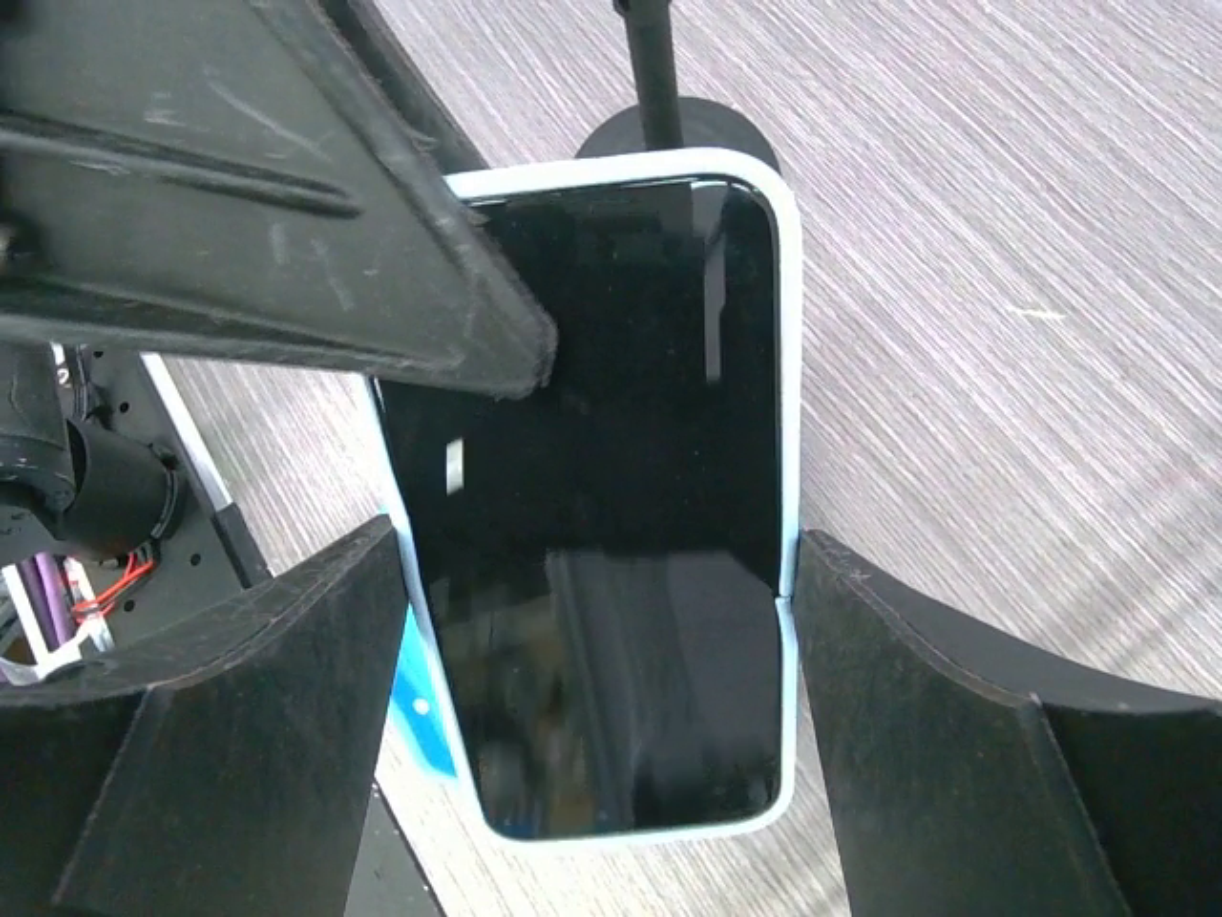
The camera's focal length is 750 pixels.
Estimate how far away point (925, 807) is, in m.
0.085
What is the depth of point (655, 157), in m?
0.114
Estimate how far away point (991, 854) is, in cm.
7.2
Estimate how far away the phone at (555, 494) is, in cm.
13.4
